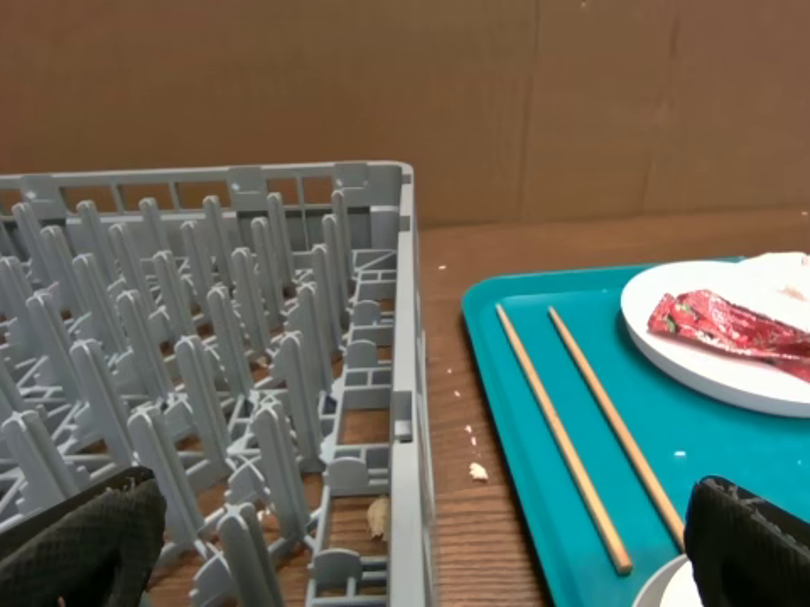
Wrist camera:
The grey dish rack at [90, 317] is located 39 cm from the end effector's fingertips.
In the left-right direction, the round plate at [741, 381] is displaced from the claw by 21 cm to the right.
Moving straight along its axis, the tool tip reaches the level of the round plate at [741, 381] after 23 cm.
